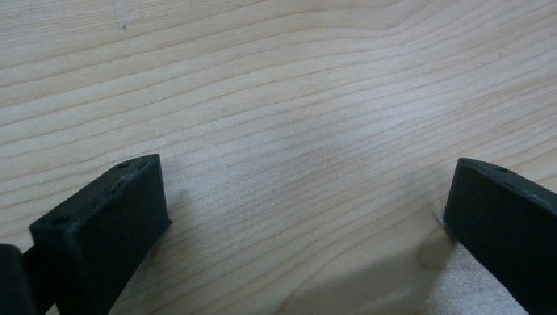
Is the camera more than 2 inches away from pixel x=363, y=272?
yes
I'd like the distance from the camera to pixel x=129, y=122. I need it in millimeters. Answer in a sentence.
The depth of pixel x=129, y=122 is 114 millimeters.
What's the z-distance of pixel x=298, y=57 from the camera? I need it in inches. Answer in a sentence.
From where the picture was taken, pixel x=298, y=57 is about 5.1 inches away.
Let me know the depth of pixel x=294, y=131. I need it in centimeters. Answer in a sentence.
Pixel x=294, y=131 appears at a camera distance of 11.3 centimeters.
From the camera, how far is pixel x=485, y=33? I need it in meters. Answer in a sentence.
Along the camera's viewing axis, pixel x=485, y=33 is 0.136 meters out.
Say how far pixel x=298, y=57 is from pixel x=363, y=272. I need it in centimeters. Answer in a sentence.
Going straight from pixel x=298, y=57 to pixel x=363, y=272 covers 9.2 centimeters.
